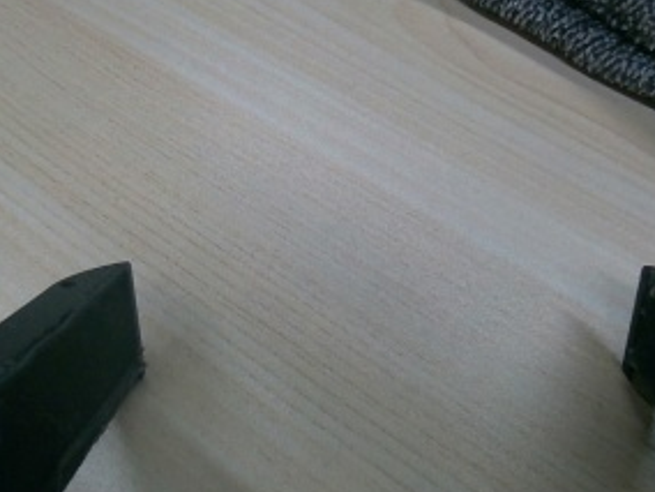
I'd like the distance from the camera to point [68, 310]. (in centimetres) About 7 centimetres
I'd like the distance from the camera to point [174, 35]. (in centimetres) About 14 centimetres
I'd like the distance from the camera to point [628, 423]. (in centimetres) About 9 centimetres
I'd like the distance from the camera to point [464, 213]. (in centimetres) About 11 centimetres
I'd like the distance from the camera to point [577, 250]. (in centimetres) About 11 centimetres
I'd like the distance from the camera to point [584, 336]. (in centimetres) About 10 centimetres
